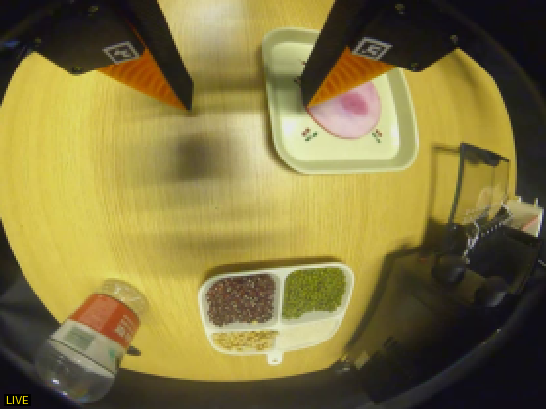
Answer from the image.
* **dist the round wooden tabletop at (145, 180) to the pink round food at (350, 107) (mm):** 183
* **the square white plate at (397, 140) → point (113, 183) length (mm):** 270
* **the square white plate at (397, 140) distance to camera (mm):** 182
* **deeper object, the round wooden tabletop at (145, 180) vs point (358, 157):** point (358, 157)
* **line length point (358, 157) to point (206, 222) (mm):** 145
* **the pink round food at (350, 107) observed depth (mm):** 153
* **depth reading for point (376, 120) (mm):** 166
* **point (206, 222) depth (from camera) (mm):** 163
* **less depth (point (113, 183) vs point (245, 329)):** point (113, 183)
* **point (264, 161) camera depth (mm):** 160
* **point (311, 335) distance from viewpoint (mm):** 207
